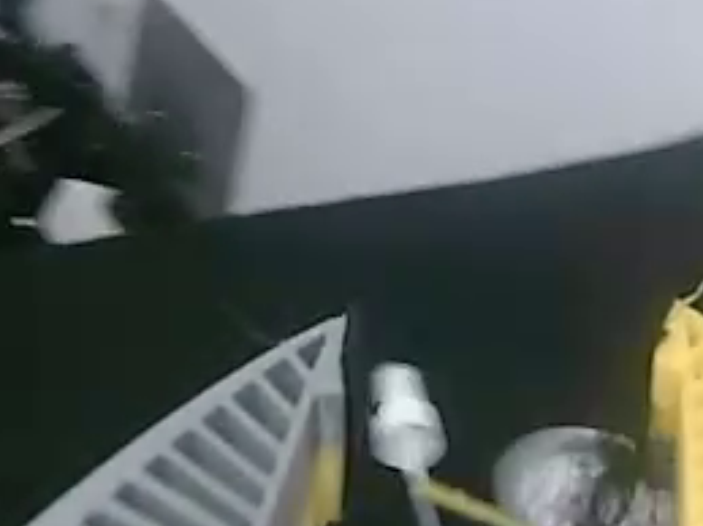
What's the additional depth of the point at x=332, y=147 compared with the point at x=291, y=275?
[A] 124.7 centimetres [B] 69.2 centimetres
B
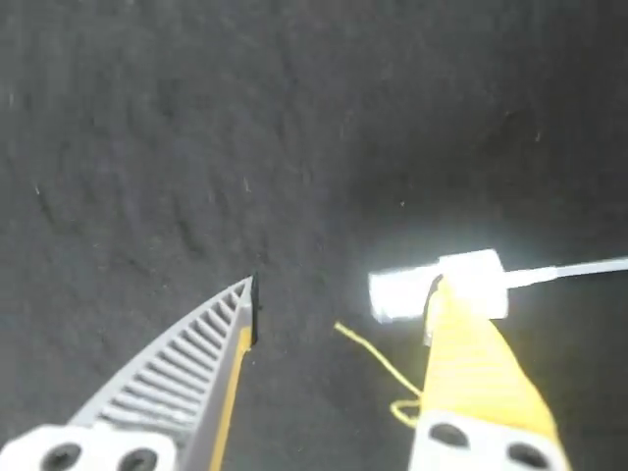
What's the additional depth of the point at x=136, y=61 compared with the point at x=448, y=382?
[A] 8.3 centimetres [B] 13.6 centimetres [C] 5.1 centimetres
A
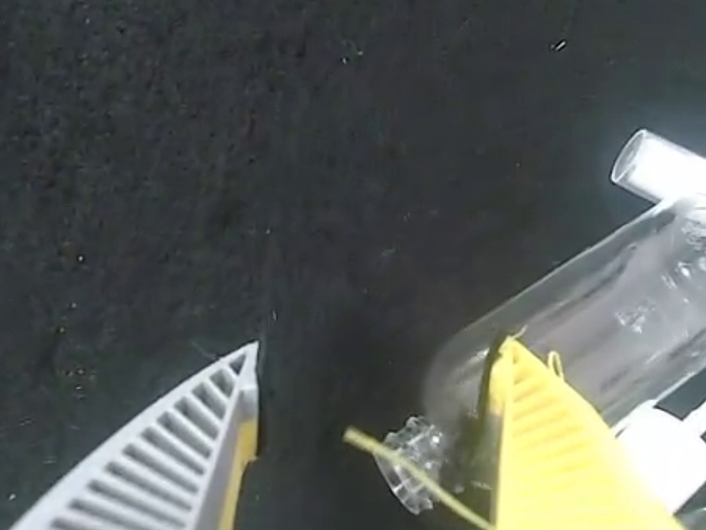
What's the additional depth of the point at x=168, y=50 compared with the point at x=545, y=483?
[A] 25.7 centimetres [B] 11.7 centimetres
B
